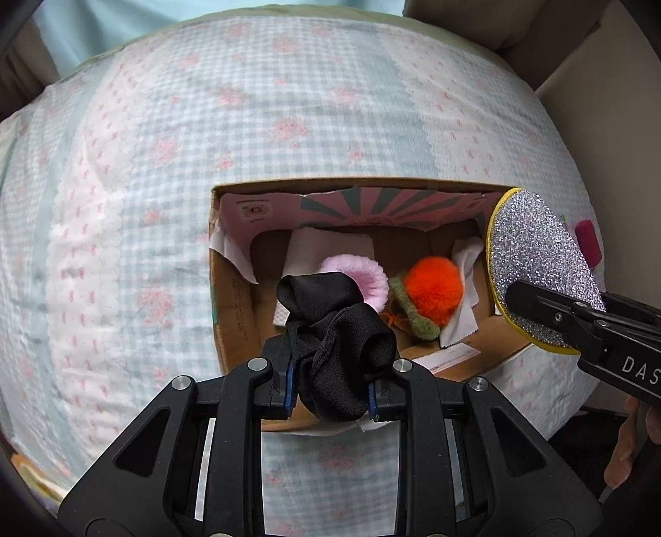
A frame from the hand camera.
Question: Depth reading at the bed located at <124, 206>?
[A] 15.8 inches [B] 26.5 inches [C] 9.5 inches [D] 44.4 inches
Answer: C

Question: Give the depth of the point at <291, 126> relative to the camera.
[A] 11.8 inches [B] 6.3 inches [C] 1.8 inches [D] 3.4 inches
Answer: A

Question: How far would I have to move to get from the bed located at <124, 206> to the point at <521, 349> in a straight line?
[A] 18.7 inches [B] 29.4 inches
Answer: A

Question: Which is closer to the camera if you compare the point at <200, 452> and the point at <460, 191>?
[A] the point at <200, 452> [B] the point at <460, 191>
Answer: A

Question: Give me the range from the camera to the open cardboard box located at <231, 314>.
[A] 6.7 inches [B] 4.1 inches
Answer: A

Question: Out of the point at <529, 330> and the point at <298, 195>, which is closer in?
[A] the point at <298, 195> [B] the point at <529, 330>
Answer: B

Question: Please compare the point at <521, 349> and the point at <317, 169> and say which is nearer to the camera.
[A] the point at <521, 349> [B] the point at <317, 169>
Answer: A

